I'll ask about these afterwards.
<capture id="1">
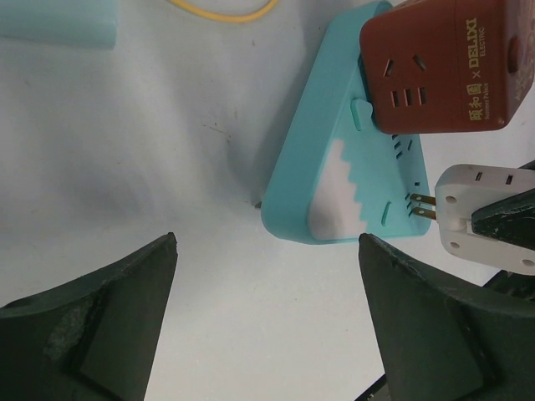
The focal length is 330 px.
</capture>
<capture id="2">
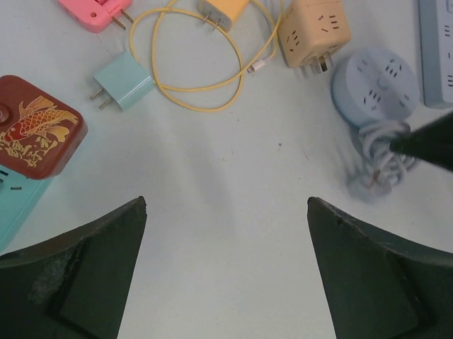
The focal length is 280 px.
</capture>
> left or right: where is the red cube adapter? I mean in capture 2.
left
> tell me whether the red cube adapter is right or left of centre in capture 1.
right
